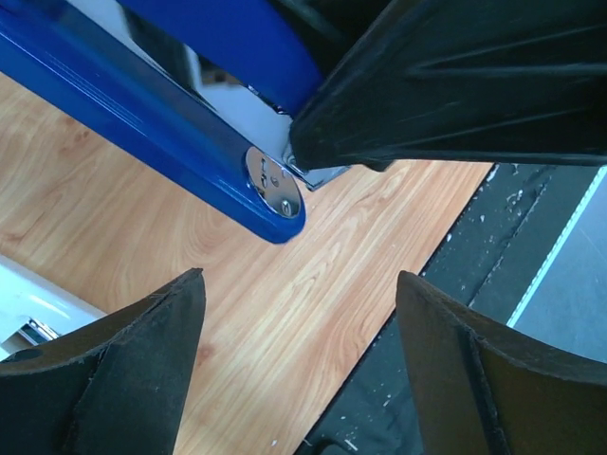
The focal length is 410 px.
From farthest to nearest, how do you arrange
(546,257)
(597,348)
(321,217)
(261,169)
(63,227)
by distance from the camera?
(597,348) > (546,257) > (321,217) > (63,227) > (261,169)

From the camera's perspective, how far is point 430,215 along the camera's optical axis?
0.369 meters

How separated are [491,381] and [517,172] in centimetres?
38.6

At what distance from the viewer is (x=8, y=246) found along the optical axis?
24.4 cm

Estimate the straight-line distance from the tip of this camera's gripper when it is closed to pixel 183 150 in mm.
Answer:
64

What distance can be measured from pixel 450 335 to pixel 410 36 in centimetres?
6.6

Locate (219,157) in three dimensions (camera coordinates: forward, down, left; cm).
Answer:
(11.9, -2.0, 2.4)

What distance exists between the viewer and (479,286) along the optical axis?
39.5 cm

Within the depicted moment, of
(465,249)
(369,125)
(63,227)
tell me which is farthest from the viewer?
(465,249)

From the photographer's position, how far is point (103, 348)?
0.078 metres

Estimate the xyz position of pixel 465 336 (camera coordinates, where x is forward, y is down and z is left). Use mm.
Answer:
(88, 23, -35)

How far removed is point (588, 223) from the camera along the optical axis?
453 mm

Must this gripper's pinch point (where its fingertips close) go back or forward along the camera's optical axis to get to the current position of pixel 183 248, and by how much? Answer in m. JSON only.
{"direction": "forward", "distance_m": 0.135}

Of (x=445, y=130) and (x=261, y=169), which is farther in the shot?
(x=261, y=169)

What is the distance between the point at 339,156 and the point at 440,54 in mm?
34

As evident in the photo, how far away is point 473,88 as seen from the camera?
0.302ft

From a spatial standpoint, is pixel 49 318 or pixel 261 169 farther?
pixel 49 318

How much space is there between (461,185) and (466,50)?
1.041ft

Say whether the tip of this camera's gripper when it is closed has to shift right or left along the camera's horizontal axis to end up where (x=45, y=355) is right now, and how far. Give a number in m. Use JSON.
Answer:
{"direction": "left", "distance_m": 0.045}

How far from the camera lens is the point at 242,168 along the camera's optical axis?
4.93 inches

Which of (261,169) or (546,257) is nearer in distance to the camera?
(261,169)

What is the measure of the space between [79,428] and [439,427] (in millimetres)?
81

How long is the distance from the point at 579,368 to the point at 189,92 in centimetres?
10.3

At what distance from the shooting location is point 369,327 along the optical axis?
1.149ft

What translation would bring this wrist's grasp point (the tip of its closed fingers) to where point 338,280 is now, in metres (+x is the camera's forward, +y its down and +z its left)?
(0.186, 0.024, -0.030)

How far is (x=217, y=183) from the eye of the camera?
0.117 m

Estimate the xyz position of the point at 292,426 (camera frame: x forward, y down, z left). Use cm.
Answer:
(32.7, 16.0, 0.9)
